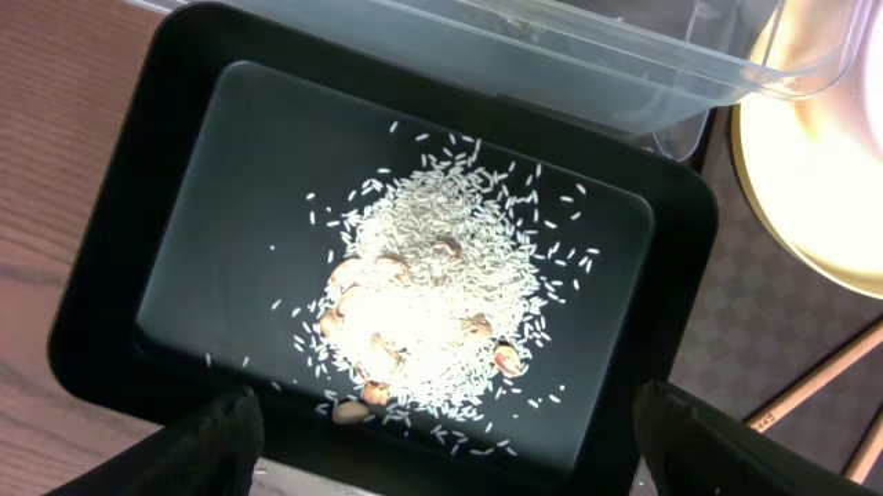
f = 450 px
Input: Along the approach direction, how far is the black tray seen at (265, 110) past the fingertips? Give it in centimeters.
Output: 17
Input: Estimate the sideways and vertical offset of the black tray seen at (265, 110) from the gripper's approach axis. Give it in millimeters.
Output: left: 95, up: 34
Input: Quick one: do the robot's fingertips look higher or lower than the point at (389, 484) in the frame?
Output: higher
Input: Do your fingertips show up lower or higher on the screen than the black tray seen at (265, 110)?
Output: lower
